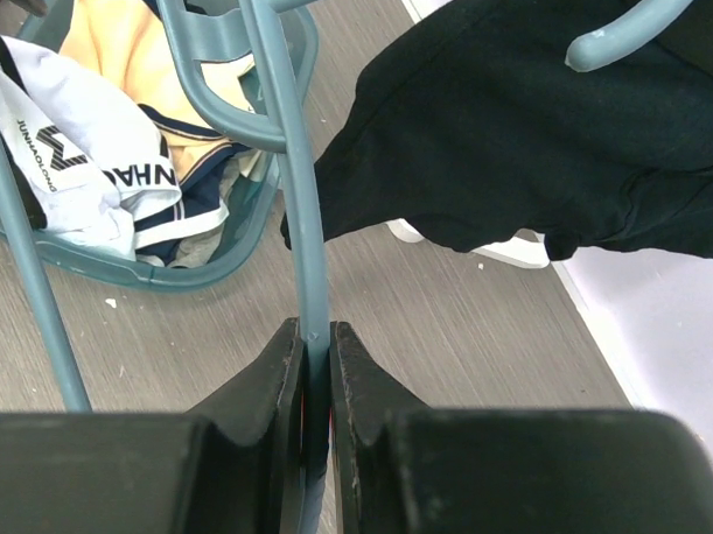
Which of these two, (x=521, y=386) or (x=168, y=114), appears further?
(x=521, y=386)

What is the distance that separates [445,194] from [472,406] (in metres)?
0.382

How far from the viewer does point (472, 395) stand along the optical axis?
0.573m

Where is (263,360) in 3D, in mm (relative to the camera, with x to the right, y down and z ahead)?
(-20, 20, 108)

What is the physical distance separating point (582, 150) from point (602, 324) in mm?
504

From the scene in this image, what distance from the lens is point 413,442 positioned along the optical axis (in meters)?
0.035

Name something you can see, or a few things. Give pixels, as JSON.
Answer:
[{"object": "teal hanger", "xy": [303, 218]}]

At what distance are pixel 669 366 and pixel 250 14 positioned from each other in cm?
68.4

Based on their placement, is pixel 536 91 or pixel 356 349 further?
pixel 536 91

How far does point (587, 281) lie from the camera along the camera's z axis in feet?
2.203

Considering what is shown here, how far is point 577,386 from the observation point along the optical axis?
0.633 meters

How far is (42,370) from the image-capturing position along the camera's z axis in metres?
0.418

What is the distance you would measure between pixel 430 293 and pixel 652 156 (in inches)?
14.54

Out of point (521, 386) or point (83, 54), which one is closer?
point (83, 54)

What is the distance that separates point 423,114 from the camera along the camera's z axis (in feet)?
0.614

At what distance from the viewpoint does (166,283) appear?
39.9 centimetres

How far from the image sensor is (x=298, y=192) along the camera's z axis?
109 millimetres

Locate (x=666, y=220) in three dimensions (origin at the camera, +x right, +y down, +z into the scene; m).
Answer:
(0.197, -0.029, 0.332)
